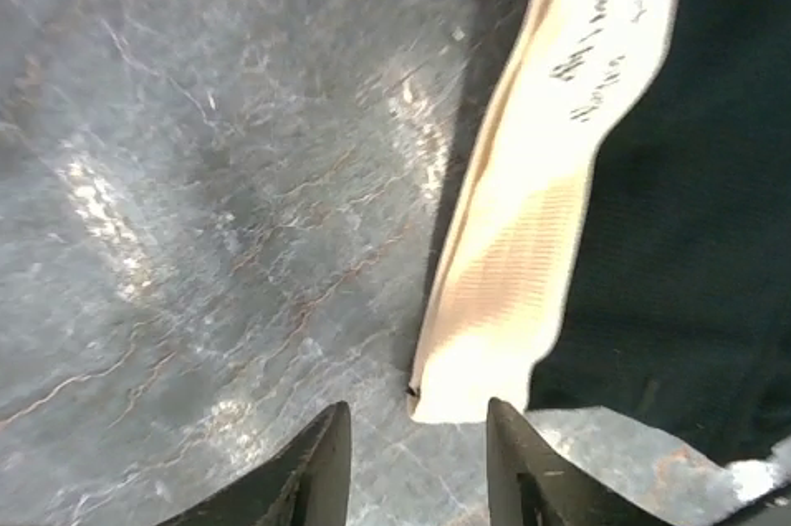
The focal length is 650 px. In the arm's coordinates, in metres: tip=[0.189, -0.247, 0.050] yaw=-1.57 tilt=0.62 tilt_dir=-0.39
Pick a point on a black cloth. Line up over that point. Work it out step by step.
Black cloth: pixel (758, 270)
Where the gripper would land: (379, 357)
Offset right in the image ≈ 0.123 m
Offset up in the image ≈ 0.020 m
Image right, in the arm's axes = (cos(yaw), sin(yaw)) = (cos(-1.57), sin(-1.57)) = (0.001, -1.000)
Image up, in the arm's axes = (-sin(yaw), cos(yaw)) = (1.000, 0.001)
Move = offset right * image right + offset up * image up = 0.123 * (0.001, -1.000) + 0.020 * (1.000, 0.001) = (0.020, -0.123) m
Target = tip + move = (0.189, -0.247) + (0.020, -0.123) = (0.209, -0.370) m
Length of the move = sqrt(0.020^2 + (-0.123)^2) = 0.125 m
Lined up before moving (within 0.02 m)? 0.125 >= 0.02, so no
